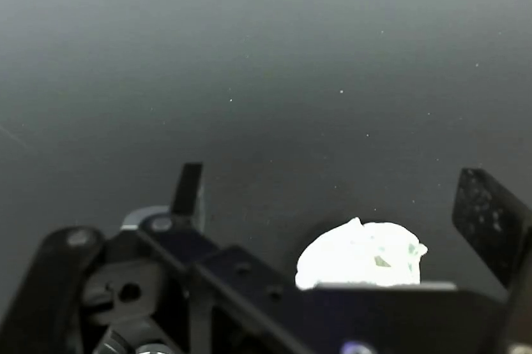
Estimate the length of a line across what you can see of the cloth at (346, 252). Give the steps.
Actual size ≈ 14.3 cm
Edge pixels: (300, 254), (427, 250)
Apparent size = √((427 − 300)² + (254 − 250)²) = 127 px
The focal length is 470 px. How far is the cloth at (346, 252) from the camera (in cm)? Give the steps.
Depth = focal length × actual size / apparent size = 470 × 14.3 / 127 = 52.9 cm
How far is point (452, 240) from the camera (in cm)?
56.7
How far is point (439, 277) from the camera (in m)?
0.585
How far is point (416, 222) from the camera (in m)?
0.560
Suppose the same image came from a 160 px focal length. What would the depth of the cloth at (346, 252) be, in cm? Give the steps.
Depth = focal length × actual size / apparent size = 160 × 14.3 / 127 = 18.0 cm
